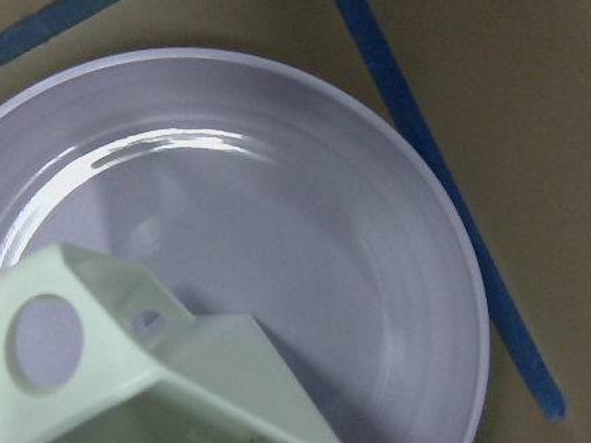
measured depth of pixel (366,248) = 221 millimeters.
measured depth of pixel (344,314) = 224 millimeters.
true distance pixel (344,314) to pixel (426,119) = 75 millimeters.
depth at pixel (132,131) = 210 millimeters.
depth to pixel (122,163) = 213 millimeters.
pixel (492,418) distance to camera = 237 millimeters.
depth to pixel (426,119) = 223 millimeters.
